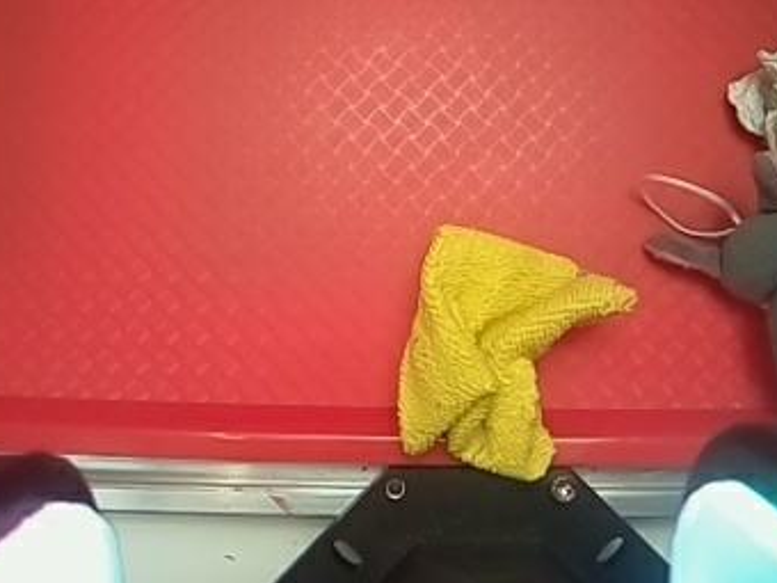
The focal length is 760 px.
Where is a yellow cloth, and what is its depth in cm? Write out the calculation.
Pixel: (501, 298)
Opposite edges: (474, 464), (538, 251)
Size in the image = sqrt((538 - 474)^2 + (464 - 251)^2) = 222 px
Physical size ≈ 7.6 cm
Depth = focal length * physical size / size in the image = 760 * 7.6 / 222 = 26.0 cm
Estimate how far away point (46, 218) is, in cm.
28.6
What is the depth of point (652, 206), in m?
0.279
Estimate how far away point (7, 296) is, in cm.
28.3
